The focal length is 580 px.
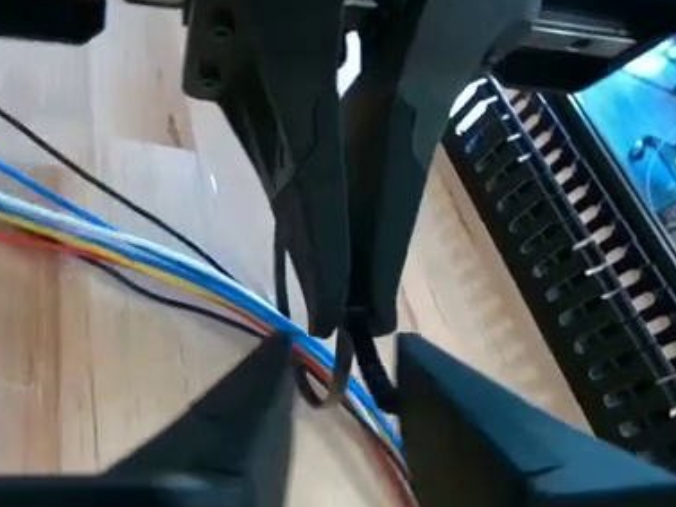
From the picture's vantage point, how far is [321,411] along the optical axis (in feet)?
0.691

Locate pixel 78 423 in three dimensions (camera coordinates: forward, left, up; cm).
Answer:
(16.2, 7.5, -4.9)

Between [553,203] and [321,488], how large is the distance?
191 mm

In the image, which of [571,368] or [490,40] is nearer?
[490,40]

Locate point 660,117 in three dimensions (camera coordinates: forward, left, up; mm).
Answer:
(3665, -1942, 825)

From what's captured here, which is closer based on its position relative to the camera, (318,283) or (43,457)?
(318,283)

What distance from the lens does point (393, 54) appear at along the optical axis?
0.443ft

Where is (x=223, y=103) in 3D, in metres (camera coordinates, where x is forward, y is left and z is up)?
(0.158, 0.032, 0.041)

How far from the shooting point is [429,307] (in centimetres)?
27.5

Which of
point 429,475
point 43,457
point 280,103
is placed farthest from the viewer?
point 43,457

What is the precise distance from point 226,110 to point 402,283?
0.460 feet

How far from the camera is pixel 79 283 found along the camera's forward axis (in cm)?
18.6

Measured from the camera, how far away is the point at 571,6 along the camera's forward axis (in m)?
0.155

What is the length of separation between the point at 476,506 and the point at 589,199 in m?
0.297

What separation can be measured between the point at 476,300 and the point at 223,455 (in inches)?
9.82

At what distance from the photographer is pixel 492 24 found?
5.21 inches

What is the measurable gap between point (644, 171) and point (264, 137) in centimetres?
346.3

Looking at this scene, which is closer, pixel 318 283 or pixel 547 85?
pixel 318 283

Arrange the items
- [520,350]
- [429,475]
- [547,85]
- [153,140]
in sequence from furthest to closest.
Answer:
[520,350]
[153,140]
[547,85]
[429,475]

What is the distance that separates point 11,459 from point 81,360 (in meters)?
0.034

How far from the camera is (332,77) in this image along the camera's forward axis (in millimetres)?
124

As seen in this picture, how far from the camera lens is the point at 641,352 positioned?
0.891 ft

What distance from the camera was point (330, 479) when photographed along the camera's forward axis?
19.7cm
